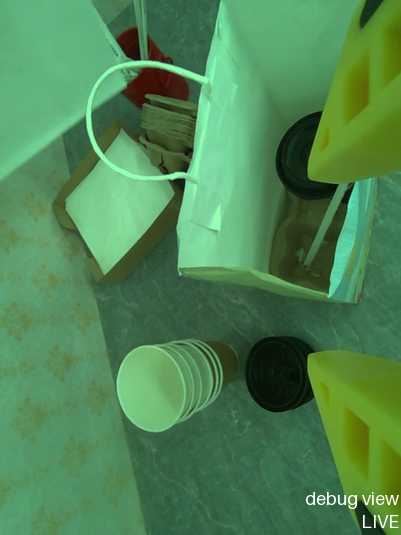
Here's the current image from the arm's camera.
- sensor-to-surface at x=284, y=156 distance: 35 centimeters
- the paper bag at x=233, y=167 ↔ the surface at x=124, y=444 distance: 52 centimeters
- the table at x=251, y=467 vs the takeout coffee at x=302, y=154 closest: the takeout coffee
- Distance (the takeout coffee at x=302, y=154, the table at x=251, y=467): 42 centimeters
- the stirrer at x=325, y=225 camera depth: 37 centimeters
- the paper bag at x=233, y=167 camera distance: 30 centimeters
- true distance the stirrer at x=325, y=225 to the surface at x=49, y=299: 45 centimeters
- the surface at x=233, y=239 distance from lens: 32 centimeters
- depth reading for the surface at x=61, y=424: 50 centimeters
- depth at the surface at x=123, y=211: 58 centimeters
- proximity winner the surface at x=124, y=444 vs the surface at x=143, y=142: the surface at x=143, y=142
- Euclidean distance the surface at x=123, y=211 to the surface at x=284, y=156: 32 centimeters
